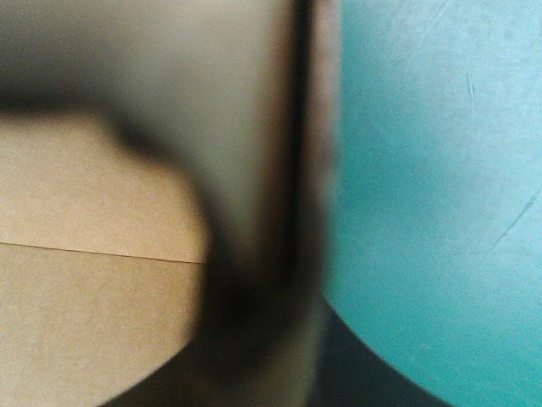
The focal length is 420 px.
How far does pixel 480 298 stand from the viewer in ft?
0.621

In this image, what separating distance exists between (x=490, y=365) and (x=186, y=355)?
17.6 centimetres

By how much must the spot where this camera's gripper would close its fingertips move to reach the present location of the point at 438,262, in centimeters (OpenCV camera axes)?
(7.5, 0.4, 6.9)

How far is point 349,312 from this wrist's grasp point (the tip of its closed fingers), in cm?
10.0

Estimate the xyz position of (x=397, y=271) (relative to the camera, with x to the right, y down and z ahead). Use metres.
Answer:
(0.060, 0.041, 0.198)

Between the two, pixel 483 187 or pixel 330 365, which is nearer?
pixel 330 365

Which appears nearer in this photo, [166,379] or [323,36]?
[166,379]

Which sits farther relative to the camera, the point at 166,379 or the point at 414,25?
the point at 414,25

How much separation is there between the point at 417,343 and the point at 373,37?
0.471ft

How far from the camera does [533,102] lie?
0.168 metres

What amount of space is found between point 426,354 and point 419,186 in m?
0.083

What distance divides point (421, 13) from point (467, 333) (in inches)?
5.64

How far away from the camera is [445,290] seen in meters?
0.193

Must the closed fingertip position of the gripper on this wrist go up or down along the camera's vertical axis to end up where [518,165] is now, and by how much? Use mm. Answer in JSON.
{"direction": "up", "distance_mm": 40}

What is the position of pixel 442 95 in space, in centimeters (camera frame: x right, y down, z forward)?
(7.2, -3.7, 17.6)

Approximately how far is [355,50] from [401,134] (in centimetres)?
4.2

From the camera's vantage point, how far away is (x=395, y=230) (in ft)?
0.636

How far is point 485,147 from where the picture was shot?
0.176 m

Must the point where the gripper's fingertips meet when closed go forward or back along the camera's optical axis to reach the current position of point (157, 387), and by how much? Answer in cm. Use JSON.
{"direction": "back", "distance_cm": 5.9}

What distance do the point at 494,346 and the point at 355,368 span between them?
0.156 m

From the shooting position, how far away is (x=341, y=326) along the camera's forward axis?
0.085m

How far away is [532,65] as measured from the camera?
166mm

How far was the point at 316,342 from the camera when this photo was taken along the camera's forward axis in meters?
0.082

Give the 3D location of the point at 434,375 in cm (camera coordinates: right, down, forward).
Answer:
(7.9, 9.2, 20.4)

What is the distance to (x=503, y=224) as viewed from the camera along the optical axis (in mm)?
181
